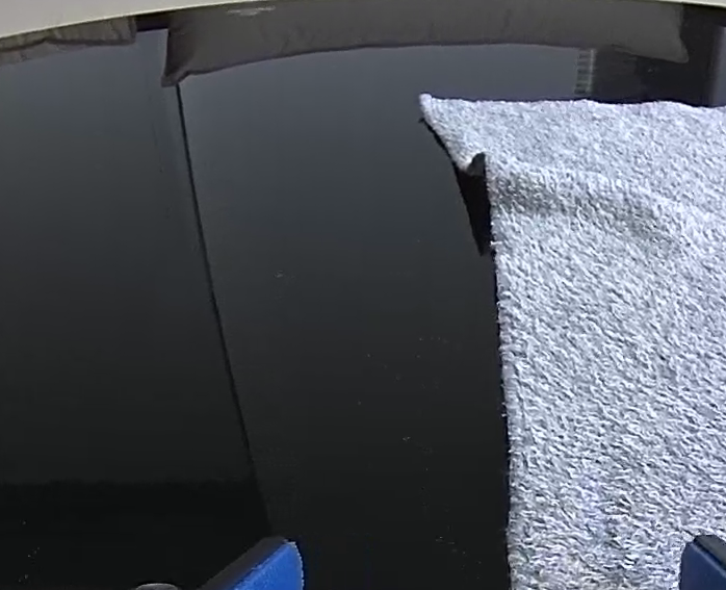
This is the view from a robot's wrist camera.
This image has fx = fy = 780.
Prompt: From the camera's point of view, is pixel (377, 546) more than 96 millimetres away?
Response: Yes.

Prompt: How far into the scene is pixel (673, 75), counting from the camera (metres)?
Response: Its depth is about 0.424 metres.

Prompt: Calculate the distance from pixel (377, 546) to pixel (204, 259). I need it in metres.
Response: My estimate is 0.146 metres.

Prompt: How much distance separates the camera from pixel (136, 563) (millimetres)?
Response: It's about 184 millimetres away.

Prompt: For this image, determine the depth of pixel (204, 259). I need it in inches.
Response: Roughly 11.5 inches.

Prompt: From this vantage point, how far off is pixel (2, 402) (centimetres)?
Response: The depth is 23.7 centimetres.

